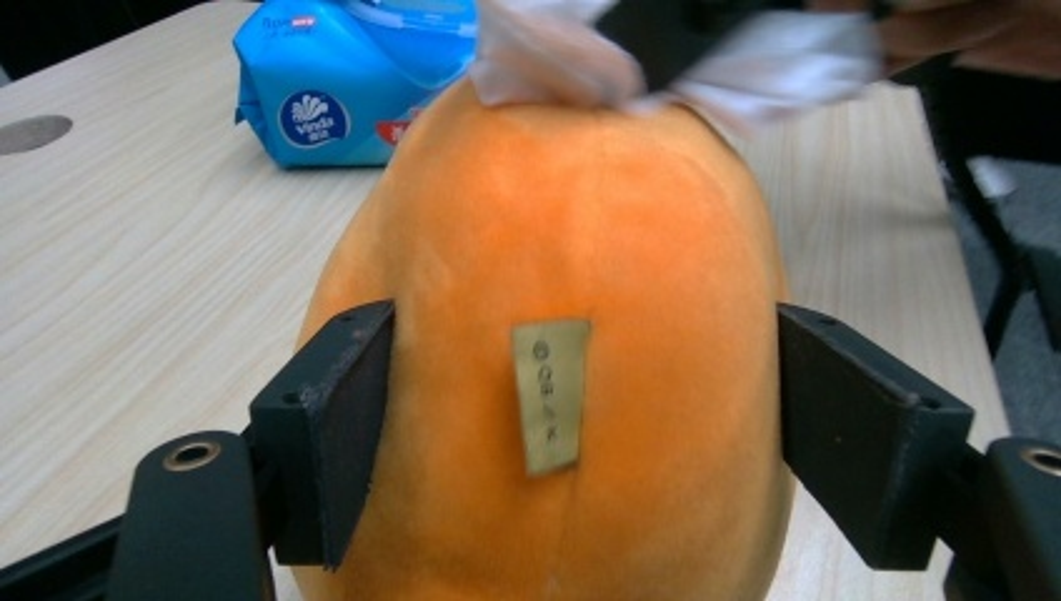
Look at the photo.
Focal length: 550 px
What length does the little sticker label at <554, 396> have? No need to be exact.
2 centimeters.

